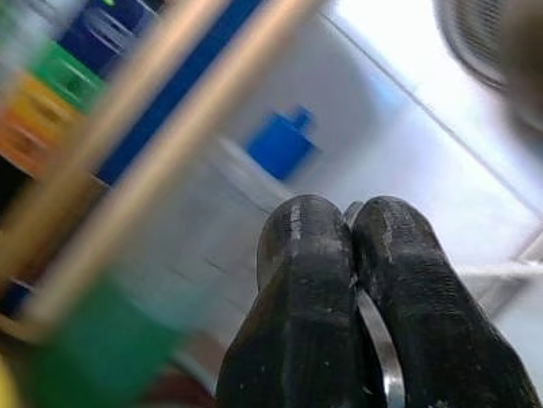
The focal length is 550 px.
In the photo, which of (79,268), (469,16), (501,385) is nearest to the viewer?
(501,385)

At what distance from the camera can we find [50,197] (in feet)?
0.895

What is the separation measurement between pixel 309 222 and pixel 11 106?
0.718ft

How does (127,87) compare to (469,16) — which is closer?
(127,87)

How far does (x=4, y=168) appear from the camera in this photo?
0.269m

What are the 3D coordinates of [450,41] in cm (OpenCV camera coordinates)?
(15.1, -13.8, 44.5)

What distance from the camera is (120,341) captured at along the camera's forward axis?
0.285m

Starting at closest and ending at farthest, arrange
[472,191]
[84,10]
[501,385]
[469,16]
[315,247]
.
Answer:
1. [501,385]
2. [315,247]
3. [84,10]
4. [469,16]
5. [472,191]

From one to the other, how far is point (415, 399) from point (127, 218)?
236mm

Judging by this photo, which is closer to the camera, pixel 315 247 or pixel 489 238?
pixel 315 247

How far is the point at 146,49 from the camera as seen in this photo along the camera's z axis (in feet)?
0.836

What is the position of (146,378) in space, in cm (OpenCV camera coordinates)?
(-6.8, 9.5, 30.3)

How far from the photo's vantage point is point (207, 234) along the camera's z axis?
0.270 metres

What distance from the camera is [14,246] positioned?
279 mm

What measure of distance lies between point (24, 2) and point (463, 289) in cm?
24.5

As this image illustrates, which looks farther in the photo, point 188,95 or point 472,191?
point 472,191

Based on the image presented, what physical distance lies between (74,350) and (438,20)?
0.368 meters

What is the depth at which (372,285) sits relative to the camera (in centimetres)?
7.5

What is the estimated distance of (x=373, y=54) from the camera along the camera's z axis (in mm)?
448

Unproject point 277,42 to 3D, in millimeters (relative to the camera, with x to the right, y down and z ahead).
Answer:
(3, -78, 258)

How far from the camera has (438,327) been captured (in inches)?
2.46

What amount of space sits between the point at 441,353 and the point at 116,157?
0.761ft

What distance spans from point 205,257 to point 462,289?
0.692 ft
